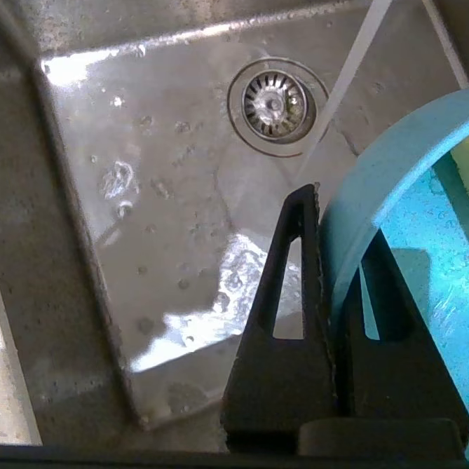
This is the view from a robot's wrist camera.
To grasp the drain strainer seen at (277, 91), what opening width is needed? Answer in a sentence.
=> I'd put it at 0.098 m.
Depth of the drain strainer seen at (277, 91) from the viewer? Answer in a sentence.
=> It's about 0.505 m away.
